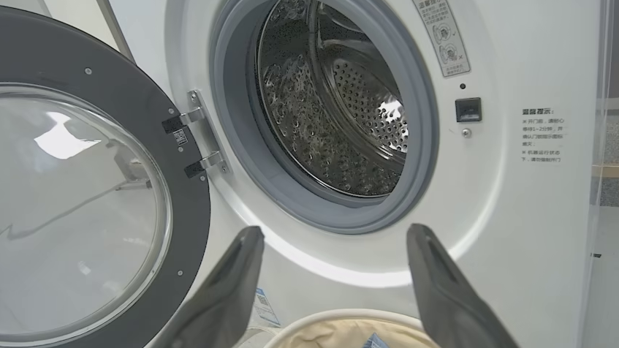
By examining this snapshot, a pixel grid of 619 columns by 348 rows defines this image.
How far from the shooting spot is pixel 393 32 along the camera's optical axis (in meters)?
0.328

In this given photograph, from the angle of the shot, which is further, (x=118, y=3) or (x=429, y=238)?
(x=118, y=3)

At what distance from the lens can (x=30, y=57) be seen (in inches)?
16.25

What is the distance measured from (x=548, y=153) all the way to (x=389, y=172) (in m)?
0.511

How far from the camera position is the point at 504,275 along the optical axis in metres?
0.356

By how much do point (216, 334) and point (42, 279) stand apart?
1.575 ft

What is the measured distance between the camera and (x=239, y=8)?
431 millimetres

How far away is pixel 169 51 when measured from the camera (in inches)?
20.75

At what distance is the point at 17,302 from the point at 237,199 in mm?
314

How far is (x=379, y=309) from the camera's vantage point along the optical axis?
0.511m

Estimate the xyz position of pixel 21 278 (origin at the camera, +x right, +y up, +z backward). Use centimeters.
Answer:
(-33.2, -12.0, -42.2)

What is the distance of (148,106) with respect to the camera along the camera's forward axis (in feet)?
1.659

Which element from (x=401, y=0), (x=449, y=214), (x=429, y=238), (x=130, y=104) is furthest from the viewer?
(x=130, y=104)

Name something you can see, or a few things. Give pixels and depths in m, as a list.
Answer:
- basket (323, 331): 0.525 m

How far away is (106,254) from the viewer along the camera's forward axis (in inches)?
19.07

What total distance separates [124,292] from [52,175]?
0.179 m

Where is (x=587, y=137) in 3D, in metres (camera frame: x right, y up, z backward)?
(0.211, 0.028, -0.257)

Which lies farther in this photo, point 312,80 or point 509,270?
point 312,80
